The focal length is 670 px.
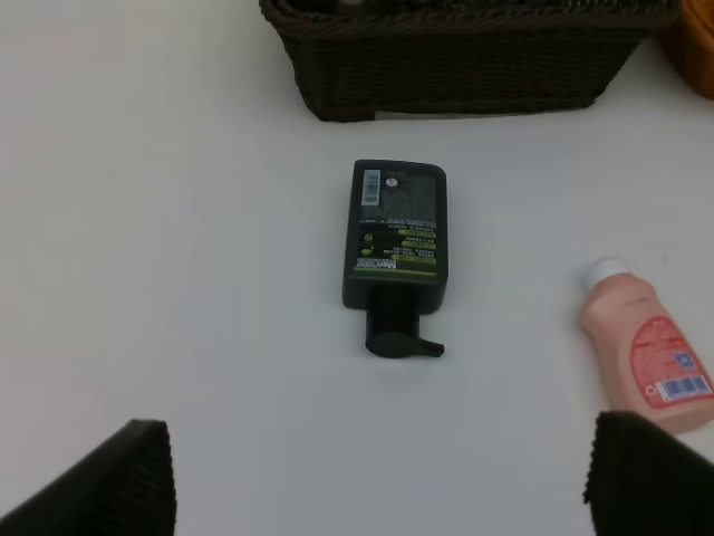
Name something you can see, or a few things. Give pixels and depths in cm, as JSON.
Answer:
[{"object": "pink bottle", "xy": [642, 347], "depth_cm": 38.8}, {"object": "pump bottle", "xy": [396, 239], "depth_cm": 41.9}, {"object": "dark basket", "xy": [469, 73], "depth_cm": 49.4}]

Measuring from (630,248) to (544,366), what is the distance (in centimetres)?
12.0

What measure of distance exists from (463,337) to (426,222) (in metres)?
0.076

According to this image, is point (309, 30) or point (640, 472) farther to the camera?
point (309, 30)

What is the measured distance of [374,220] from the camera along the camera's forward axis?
16.85 inches

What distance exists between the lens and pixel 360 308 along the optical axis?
0.427 metres

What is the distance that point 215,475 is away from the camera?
1.198 ft

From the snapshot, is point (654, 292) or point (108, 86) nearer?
point (654, 292)

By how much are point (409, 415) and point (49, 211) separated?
27.6cm

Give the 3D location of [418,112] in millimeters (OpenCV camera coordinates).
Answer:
(44, -125, 529)

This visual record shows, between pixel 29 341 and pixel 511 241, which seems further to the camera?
pixel 511 241

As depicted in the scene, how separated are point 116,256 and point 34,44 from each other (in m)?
0.234

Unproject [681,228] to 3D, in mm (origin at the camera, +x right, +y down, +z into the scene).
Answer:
(227, -32, 487)

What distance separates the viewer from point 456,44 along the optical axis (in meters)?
0.467

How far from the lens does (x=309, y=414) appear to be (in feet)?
1.272

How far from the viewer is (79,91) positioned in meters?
0.527

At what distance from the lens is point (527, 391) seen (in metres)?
0.405

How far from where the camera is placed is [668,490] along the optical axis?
95 mm
